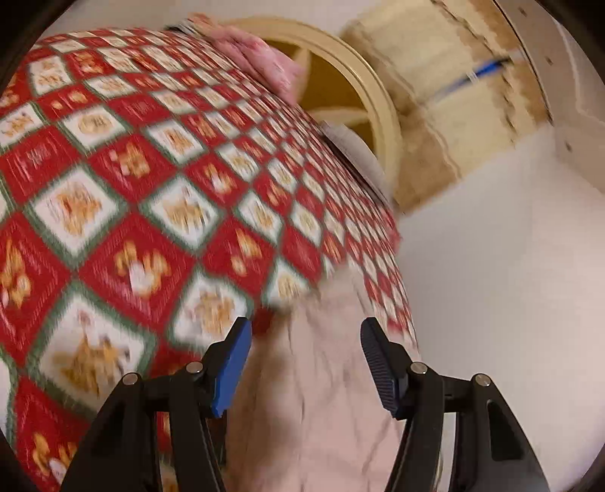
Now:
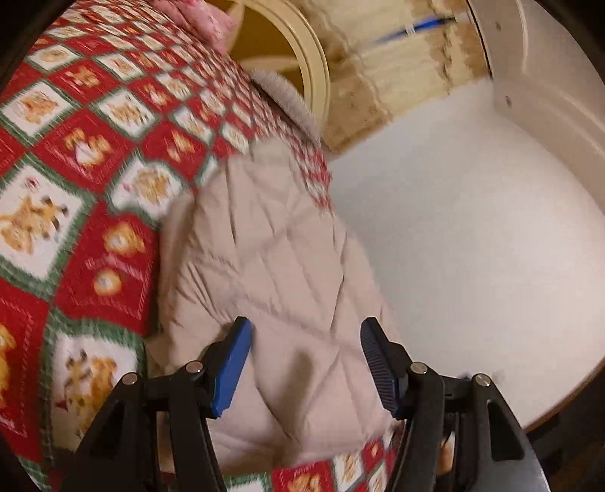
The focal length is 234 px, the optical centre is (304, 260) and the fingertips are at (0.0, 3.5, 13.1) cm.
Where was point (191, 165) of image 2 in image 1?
[257, 277]
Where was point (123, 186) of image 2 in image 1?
[184, 311]
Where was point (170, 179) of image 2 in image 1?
[234, 301]
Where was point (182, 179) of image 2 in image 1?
[247, 298]
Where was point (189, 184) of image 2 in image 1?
[255, 303]
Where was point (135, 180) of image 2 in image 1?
[196, 302]
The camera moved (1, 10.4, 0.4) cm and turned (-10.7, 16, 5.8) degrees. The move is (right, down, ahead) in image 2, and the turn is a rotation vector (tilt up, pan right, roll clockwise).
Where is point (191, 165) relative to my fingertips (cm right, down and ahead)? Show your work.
Match in image 1: (257, 277)
Lens distortion: too large to triangulate
Estimated depth ≈ 26.6 cm
Right of the camera ≈ -15.0 cm
Down from the camera ≈ -12.6 cm
From the fingertips = (right, down, depth) - fingertips = (-15.0, -12.6, 26.6) - (0.0, 3.5, 13.1) = (-15.0, -16.1, 13.5) cm
Would closing now pinch that exact spot? no
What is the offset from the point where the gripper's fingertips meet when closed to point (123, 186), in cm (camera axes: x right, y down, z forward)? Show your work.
Match in image 1: (184, 311)
Lens distortion: too large to triangulate
Estimated depth ≈ 15.8 cm
Right of the camera ≈ -16.6 cm
Down from the camera ≈ -6.8 cm
From the fingertips = (right, down, depth) - fingertips = (-16.6, -6.8, 15.8) - (0.0, 3.5, 13.1) = (-16.6, -10.3, 2.7) cm
Would closing now pinch that exact spot? no
